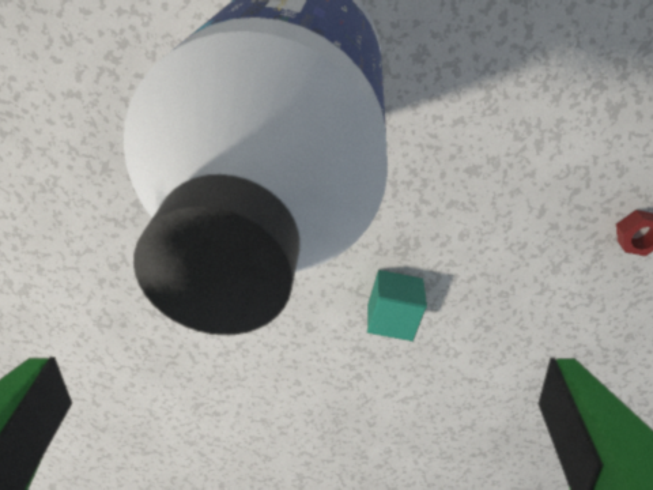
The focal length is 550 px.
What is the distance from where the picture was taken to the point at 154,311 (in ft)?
1.03

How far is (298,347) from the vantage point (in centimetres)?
32.4

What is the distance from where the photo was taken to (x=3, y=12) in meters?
0.23

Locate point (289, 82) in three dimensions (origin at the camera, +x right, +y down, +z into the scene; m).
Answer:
(-0.008, -0.036, 0.121)

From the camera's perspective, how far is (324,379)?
337mm

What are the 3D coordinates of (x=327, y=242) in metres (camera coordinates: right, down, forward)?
(0.000, 0.000, 0.134)

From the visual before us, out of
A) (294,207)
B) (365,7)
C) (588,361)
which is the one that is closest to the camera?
(294,207)

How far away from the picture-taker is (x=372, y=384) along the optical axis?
337mm

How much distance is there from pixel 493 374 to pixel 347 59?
245mm

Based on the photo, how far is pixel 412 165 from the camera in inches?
10.04

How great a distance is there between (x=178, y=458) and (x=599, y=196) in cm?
32.0

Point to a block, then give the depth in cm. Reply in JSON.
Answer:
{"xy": [396, 305], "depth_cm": 27.0}

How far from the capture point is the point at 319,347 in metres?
0.32

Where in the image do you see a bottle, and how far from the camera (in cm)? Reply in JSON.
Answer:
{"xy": [256, 140], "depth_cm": 11.4}

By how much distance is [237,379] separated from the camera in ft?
1.12

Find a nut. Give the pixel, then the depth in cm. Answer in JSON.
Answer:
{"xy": [642, 241], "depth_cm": 26.4}

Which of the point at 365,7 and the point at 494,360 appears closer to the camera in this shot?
the point at 365,7

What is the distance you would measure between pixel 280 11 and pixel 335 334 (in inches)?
8.10

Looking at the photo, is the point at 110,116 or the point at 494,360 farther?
the point at 494,360

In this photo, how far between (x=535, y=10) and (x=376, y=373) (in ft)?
0.70
